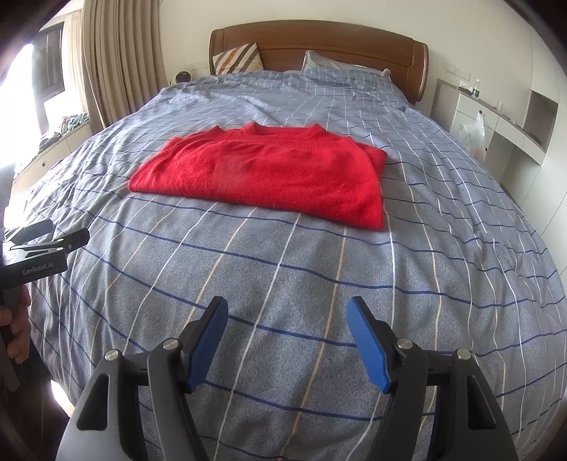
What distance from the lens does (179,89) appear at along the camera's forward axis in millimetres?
916

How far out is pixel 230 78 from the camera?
1.026 metres

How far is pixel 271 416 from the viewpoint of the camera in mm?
110

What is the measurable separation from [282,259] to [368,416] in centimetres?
14.0

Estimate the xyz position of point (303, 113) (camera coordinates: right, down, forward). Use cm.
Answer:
(4.9, -36.1, 52.5)

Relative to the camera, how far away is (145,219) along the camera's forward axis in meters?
0.222

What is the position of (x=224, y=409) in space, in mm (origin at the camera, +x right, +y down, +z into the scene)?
(-42, 113, 113)

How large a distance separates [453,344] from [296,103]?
783 mm

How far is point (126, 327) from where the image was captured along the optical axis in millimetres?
139

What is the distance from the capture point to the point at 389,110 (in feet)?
2.320

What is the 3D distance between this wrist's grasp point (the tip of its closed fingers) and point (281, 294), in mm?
31

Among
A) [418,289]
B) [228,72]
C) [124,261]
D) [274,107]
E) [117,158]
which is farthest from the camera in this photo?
[228,72]

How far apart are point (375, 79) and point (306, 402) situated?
160.9 centimetres

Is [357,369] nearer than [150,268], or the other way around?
[357,369]

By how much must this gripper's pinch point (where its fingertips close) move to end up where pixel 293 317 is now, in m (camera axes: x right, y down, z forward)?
(0.004, 0.015, 0.020)

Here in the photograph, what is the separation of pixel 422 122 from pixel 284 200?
739 mm

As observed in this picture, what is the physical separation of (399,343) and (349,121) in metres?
0.570

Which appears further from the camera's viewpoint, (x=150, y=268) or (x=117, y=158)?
(x=117, y=158)

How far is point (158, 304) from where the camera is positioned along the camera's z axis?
0.152 metres

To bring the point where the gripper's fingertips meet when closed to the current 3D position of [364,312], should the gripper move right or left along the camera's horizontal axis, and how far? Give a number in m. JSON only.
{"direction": "right", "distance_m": 0.037}

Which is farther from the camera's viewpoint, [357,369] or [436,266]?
[436,266]

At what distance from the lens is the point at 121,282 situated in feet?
0.536

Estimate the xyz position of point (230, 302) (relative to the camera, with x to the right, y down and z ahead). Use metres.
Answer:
(-0.041, 0.043, 0.155)

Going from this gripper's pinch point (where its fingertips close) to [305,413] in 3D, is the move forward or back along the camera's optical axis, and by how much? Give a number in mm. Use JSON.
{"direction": "back", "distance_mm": 19}

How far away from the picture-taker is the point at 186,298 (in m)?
0.156

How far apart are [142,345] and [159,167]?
0.833 feet

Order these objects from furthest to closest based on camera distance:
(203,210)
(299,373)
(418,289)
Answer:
(203,210) > (418,289) > (299,373)
